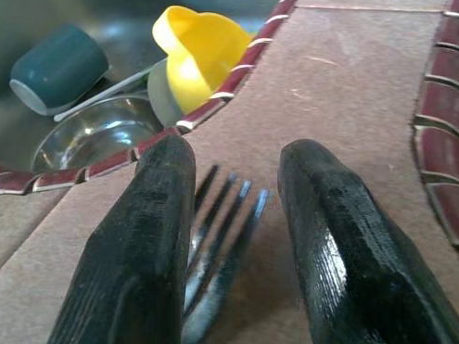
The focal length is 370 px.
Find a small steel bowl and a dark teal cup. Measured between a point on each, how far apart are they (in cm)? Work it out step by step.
Small steel bowl: at (110, 126), depth ~ 39.0 cm
Dark teal cup: at (50, 77), depth ~ 41.6 cm
Offset across the image ~ 9.3 cm
Depth offset = 41.6 - 39.0 = 2.6 cm
Distance = sqrt(offset across the image**2 + depth offset**2) = sqrt(9.3**2 + 2.6**2) = 9.7 cm
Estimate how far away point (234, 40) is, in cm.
31.6
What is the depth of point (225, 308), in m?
0.090
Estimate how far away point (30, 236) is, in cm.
12.2
